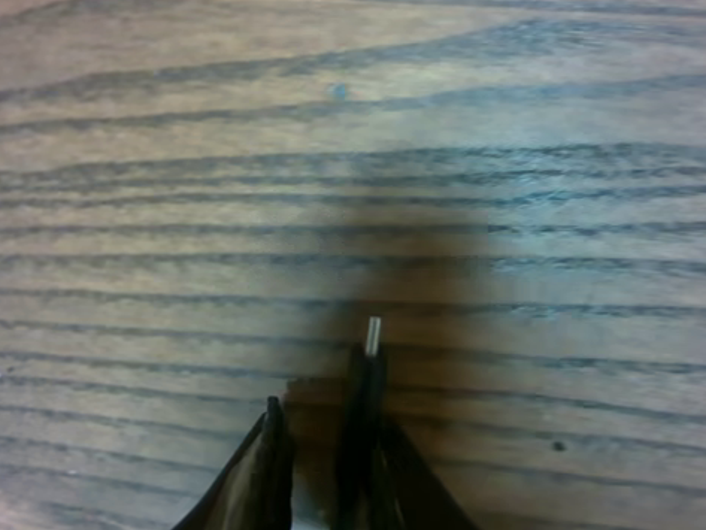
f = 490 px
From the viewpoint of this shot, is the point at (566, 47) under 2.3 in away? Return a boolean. False
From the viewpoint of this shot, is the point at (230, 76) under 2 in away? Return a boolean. False
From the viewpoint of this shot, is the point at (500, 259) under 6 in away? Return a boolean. True
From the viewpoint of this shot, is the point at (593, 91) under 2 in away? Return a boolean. False
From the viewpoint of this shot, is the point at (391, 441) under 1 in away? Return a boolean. False
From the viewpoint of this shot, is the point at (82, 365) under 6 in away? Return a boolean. True
